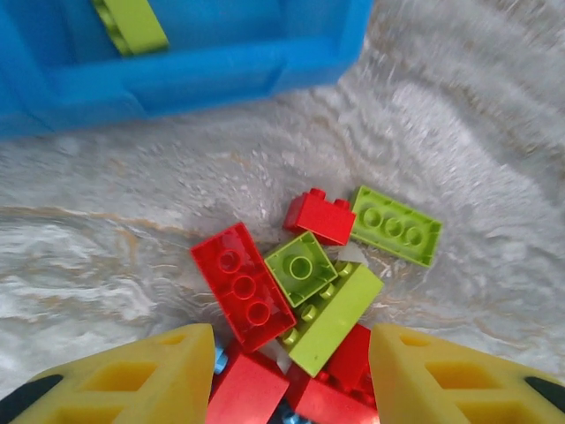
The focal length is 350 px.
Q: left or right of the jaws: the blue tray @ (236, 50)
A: I'm going with left.
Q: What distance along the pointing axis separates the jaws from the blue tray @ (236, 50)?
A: 4.2 inches.
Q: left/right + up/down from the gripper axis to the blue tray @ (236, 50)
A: Move 1.0 inches to the left and 2.8 inches up.
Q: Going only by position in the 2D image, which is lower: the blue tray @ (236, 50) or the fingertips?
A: In the 2D image, the fingertips appear lower than the blue tray @ (236, 50).
